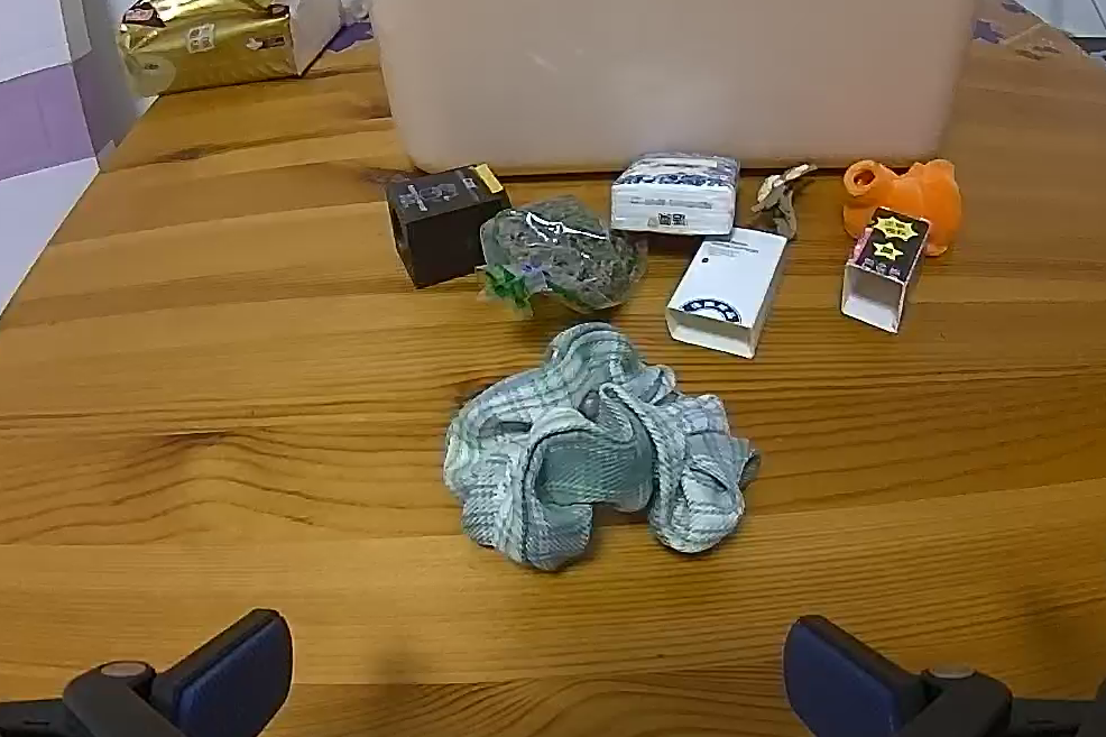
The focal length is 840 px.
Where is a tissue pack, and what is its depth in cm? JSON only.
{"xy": [675, 193], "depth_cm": 30.9}
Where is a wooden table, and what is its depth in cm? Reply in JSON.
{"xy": [316, 387], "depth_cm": 29.5}
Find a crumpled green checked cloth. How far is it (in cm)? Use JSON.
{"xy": [597, 466], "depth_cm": 21.7}
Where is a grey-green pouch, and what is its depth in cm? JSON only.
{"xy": [569, 252], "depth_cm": 29.6}
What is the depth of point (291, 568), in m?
0.239
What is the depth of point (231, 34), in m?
0.488
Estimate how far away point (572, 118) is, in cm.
35.5
